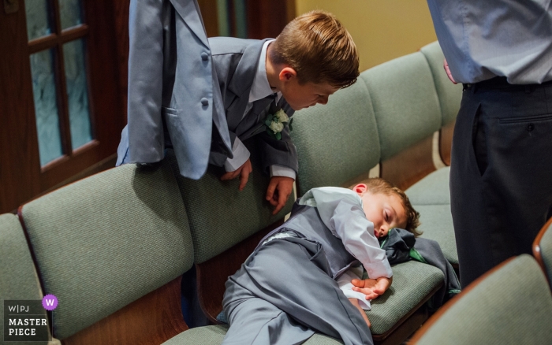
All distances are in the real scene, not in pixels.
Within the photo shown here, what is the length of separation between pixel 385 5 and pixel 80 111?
7.34 feet

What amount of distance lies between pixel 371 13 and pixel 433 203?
84.8 inches

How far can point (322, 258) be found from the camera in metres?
1.86

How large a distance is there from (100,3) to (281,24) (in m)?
1.47

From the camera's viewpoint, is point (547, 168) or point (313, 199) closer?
point (547, 168)

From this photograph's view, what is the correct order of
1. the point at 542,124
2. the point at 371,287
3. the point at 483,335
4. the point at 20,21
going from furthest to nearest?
the point at 20,21
the point at 371,287
the point at 542,124
the point at 483,335

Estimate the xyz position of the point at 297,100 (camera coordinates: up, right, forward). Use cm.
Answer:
(21, 6, 183)

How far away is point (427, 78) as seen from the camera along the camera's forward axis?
3.11 meters

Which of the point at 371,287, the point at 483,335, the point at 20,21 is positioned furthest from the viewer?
the point at 20,21

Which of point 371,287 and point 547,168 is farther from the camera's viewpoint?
point 371,287

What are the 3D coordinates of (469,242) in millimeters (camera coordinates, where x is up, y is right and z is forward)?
(-201, 552, 1770)

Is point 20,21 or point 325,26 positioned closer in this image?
point 325,26

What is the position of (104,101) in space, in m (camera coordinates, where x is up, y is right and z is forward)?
(0.42, -1.01, 3.66)

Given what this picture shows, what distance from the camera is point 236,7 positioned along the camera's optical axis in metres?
4.36

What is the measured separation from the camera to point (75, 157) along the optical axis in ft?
11.3

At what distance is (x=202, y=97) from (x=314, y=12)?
0.44 meters

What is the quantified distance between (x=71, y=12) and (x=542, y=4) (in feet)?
8.58

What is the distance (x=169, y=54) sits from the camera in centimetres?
171

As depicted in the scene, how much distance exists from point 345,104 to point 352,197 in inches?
26.6

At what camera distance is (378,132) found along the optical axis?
2.74m

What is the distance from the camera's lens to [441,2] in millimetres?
1593

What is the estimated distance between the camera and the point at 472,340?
94 centimetres

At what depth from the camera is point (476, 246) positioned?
1.75 m
